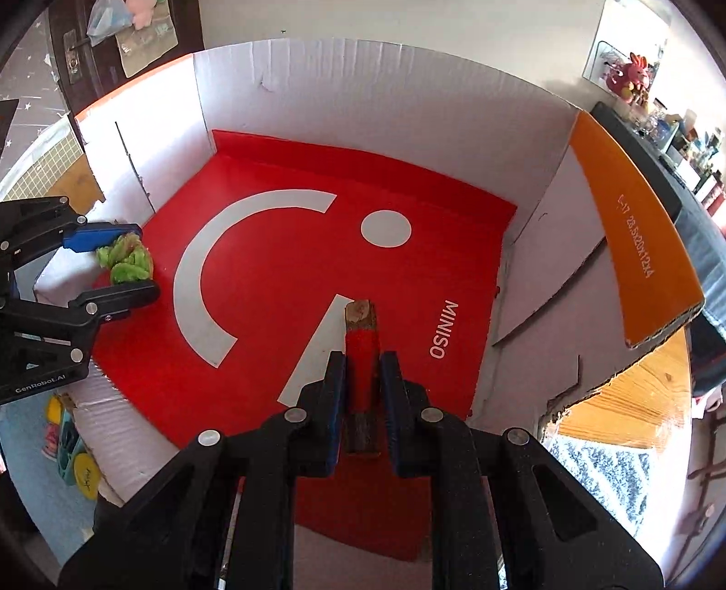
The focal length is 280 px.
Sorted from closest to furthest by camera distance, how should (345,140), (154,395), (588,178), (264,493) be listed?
(264,493) < (588,178) < (154,395) < (345,140)

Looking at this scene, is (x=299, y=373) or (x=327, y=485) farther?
(x=299, y=373)

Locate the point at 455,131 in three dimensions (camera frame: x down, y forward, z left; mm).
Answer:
(-94, 138, -54)

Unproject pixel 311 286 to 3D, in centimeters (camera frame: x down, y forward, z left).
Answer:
(-0.5, 15.3, 2.8)

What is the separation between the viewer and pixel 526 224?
15.3cm

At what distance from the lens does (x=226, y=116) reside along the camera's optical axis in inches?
7.05

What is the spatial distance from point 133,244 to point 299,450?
155 millimetres

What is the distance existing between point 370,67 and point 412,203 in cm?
9.6

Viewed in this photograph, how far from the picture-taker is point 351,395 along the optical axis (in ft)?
0.351

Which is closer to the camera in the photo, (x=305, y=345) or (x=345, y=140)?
(x=305, y=345)

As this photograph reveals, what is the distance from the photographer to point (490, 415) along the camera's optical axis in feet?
0.362

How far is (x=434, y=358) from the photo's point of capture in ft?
0.435

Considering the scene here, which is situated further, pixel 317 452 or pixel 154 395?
pixel 154 395

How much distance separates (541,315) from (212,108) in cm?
27.1

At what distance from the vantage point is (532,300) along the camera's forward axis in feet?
0.377

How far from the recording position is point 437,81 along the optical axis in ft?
0.387

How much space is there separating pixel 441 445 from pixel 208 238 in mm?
178

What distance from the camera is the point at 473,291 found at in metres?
0.153

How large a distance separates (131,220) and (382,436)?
9.04 inches

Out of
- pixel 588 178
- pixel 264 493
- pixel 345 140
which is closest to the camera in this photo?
pixel 264 493

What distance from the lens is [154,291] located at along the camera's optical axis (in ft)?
0.428

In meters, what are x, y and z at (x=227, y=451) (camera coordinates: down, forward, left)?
(0.043, 0.063, 0.037)

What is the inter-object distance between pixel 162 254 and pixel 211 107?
0.431ft
